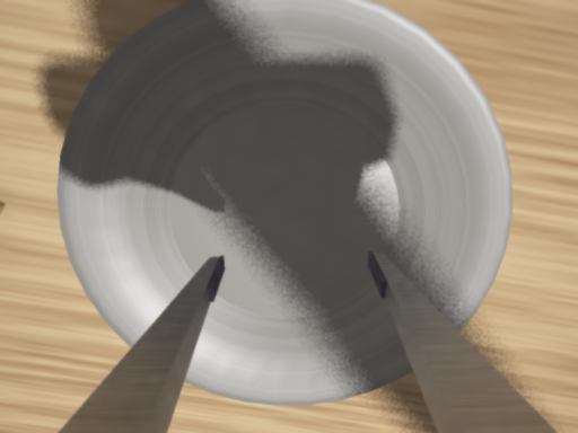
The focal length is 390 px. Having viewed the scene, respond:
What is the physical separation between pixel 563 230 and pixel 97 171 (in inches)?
7.69

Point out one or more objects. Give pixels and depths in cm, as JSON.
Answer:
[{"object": "plate", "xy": [285, 188], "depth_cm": 16.4}]

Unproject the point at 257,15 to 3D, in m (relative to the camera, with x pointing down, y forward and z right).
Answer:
(-0.065, 0.127, -0.010)

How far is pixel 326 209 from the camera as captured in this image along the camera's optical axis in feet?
0.55

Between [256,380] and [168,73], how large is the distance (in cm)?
13.8

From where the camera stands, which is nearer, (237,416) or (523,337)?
(523,337)

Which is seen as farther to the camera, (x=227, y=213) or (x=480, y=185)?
(x=227, y=213)

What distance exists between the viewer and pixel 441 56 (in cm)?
12.8

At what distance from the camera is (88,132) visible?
142 millimetres

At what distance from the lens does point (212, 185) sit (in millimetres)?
164

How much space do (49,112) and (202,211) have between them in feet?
0.24

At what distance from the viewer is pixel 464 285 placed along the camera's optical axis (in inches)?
6.37

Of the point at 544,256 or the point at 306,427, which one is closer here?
the point at 544,256

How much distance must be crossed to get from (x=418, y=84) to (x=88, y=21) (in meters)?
0.12

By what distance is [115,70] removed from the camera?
0.13 m

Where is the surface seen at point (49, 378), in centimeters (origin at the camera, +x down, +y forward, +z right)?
(8.7, 21.1, -12.8)

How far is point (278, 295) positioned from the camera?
0.600ft

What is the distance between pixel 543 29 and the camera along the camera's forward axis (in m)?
0.14
